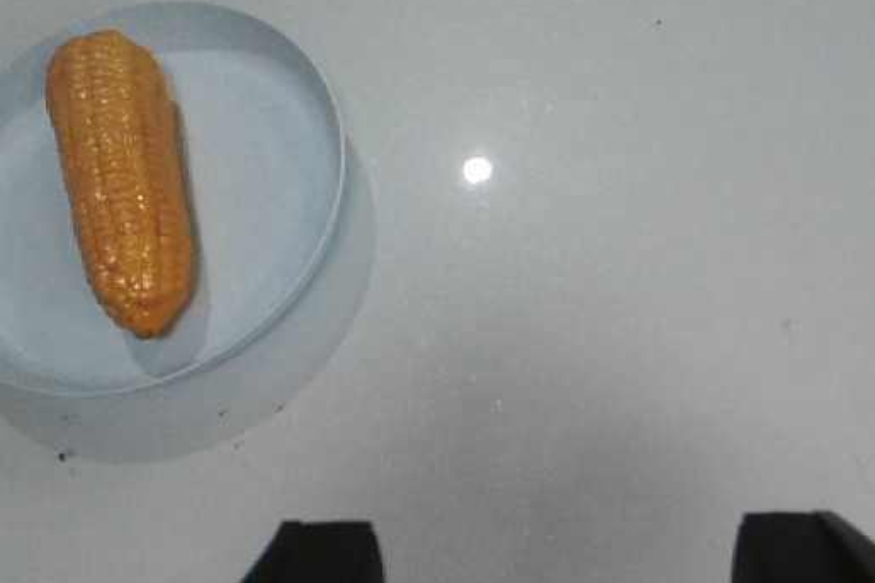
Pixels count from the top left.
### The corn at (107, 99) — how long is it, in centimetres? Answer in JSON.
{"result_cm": 12.9}

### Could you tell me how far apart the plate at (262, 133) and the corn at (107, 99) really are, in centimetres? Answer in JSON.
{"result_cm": 6.2}

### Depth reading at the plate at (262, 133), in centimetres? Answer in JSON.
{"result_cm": 37.3}

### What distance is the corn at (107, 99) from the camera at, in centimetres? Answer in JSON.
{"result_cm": 33.3}

